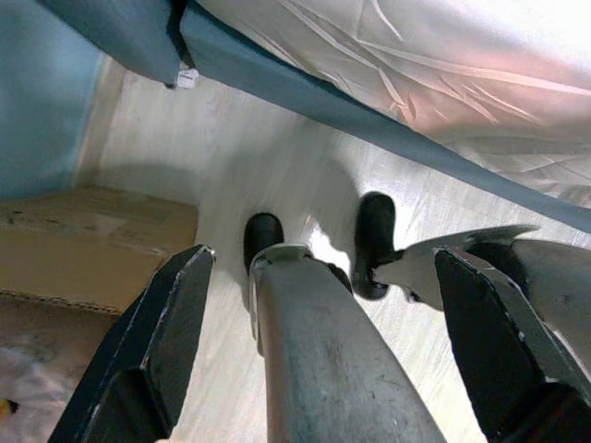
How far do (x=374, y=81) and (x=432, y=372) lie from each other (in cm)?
58.7

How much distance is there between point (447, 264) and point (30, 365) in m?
0.39

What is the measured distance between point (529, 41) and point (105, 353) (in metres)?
0.31

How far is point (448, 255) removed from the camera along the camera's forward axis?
10.7 cm

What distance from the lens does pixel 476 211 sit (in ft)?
2.29

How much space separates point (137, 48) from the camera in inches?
18.10

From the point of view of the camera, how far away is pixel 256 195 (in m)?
0.64

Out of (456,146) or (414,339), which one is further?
(414,339)

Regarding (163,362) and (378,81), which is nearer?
(163,362)

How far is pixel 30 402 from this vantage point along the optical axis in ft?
1.10

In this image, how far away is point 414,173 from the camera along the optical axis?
26.70 inches

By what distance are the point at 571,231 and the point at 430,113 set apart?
56.5 cm

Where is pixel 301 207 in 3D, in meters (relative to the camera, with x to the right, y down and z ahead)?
(0.007, -0.022, 0.663)

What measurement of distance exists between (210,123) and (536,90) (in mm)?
477

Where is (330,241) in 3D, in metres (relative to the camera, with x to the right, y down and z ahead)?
(0.058, 0.039, 0.675)

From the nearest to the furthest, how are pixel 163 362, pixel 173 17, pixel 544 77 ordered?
1. pixel 163 362
2. pixel 544 77
3. pixel 173 17

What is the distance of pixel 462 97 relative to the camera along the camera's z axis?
12.73 inches

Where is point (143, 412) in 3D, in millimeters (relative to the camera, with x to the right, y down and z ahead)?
(-30, 37, 72)

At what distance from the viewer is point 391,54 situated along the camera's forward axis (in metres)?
0.31

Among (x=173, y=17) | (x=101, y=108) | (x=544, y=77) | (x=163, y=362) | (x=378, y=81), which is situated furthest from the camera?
(x=101, y=108)

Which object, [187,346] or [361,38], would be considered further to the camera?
[361,38]

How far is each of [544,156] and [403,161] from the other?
31.5cm

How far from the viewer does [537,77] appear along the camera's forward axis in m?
0.27
